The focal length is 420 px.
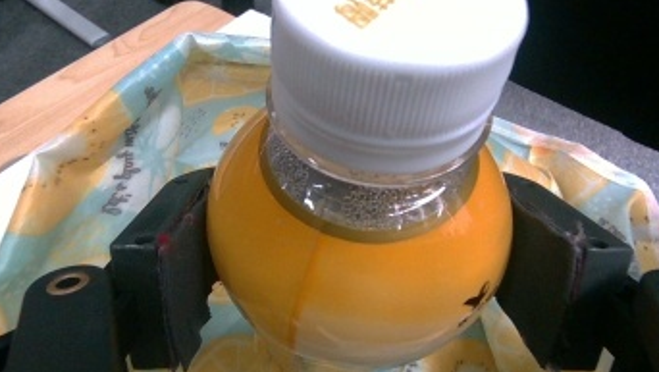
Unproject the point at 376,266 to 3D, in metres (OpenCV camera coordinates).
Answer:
(0.008, 0.013, 0.070)

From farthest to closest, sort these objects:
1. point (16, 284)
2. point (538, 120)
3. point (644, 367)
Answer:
point (538, 120) → point (16, 284) → point (644, 367)

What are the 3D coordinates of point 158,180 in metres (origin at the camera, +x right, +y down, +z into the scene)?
(-0.060, -0.002, 0.144)

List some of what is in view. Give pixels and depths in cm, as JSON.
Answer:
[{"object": "white cap", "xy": [399, 45], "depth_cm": 5.0}]

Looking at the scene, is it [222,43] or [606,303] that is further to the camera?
[222,43]

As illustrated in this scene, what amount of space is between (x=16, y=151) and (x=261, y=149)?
31.8 cm

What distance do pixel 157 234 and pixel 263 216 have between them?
0.061ft

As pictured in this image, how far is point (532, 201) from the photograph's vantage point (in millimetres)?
87

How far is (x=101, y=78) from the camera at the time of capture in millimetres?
354

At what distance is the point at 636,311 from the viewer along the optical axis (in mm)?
68

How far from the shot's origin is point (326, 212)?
6.8 cm

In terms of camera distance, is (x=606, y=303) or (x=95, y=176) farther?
(x=95, y=176)

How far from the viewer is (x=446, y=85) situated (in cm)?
5.1

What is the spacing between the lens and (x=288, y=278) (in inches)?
2.82

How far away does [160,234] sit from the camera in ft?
0.232

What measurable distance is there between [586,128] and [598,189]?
1211 millimetres

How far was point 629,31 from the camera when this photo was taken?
0.877 metres
